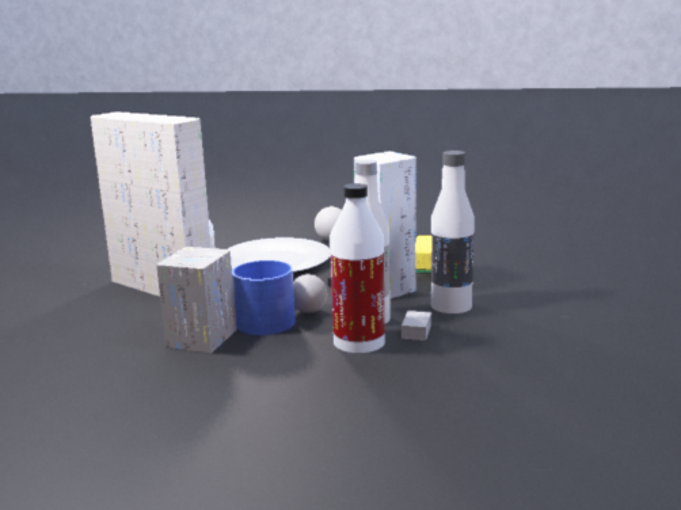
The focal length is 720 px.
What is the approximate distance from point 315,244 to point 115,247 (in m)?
0.37

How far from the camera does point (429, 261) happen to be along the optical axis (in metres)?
1.22

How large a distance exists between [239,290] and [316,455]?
0.33 metres

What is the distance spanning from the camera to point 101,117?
1.13m

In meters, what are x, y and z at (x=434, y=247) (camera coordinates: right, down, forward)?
(0.136, -0.011, 1.049)

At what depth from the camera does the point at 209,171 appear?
6.966 feet

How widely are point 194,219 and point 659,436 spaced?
0.68 metres

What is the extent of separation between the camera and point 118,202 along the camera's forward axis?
1.16 meters

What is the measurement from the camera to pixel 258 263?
1060 mm

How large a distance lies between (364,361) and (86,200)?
1165mm

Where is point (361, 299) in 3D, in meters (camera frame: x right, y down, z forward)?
(0.027, 0.056, 0.923)

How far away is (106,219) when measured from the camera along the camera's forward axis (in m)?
1.19

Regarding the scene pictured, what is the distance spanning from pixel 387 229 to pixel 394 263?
0.12 metres

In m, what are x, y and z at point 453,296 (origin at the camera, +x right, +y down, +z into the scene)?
(0.164, 0.060, 1.055)

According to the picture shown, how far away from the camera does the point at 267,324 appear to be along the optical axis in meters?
1.00

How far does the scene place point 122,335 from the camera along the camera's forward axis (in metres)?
1.01

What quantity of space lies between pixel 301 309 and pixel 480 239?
487mm

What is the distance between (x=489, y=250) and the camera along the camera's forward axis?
1.34m
